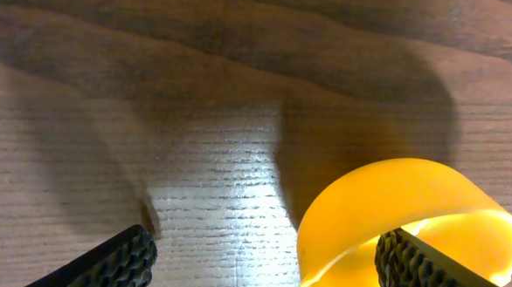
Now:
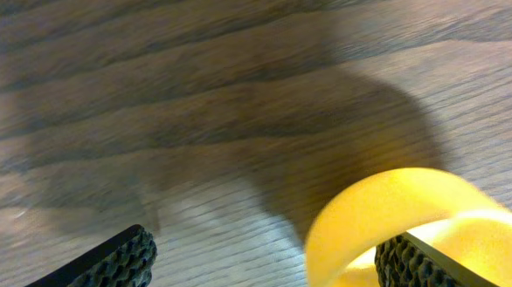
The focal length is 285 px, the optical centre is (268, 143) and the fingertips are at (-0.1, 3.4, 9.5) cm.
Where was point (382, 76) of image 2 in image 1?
[440, 68]
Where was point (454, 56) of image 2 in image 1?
[501, 77]
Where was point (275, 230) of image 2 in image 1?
[274, 198]
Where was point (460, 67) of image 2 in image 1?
[498, 89]
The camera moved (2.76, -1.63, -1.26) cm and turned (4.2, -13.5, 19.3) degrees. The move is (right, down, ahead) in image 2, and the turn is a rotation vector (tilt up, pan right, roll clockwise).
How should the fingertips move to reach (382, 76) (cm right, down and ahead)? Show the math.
Same point in image 1: (440, 68)
Lens distortion: small
Without the rotation = (440, 68) rotated by (-4.2, 13.5, -19.3) degrees = (501, 6)
Parallax in x = 501 − 382 = 119 px
Pixels from centre = 501 − 268 = 233 px
Depth = (focal length × move right − pixels from centre × move ahead) ÷ parallax = (285 × 2.76 − 233 × (-1.26)) ÷ 119 = (786.6 − (-293.58)) ÷ 119 = 1080.18 ÷ 119 = 9.1 cm
Right of the camera = (x − centre x) × depth ÷ focal length = (382 − 268) × 9.1 ÷ 285 = 3.6 cm
Down from the camera = (y − centre y) × depth ÷ focal length = (76 − 143) × 9.1 ÷ 285 = -2.1 cm
Offset = (right, down, depth) − fingertips = (3.6, -2.1, 9.1) − (-0.1, 3.4, 9.5) = (3.7, -5.5, -0.4) cm
If I closed now, would that point be between the fingertips? no
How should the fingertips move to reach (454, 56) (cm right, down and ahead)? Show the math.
Same point in image 1: (501, 77)
Lens distortion: small
Without the rotation = (501, 77) rotated by (-4.2, 13.5, -19.3) degrees = (587, -17)
Parallax in x = 587 − 454 = 133 px
Pixels from centre = 587 − 268 = 319 px
Depth = (focal length × move right − pixels from centre × move ahead) ÷ parallax = (285 × 2.76 − 319 × (-1.26)) ÷ 133 = (786.6 − (-401.94)) ÷ 133 = 1188.54 ÷ 133 = 8.9 cm
Right of the camera = (x − centre x) × depth ÷ focal length = (454 − 268) × 8.9 ÷ 285 = 5.8 cm
Down from the camera = (y − centre y) × depth ÷ focal length = (56 − 143) × 8.9 ÷ 285 = -2.7 cm
Offset = (right, down, depth) − fingertips = (5.8, -2.7, 8.9) − (-0.1, 3.4, 9.5) = (5.9, -6.1, -0.6) cm
If I closed now, would that point be between the fingertips? no
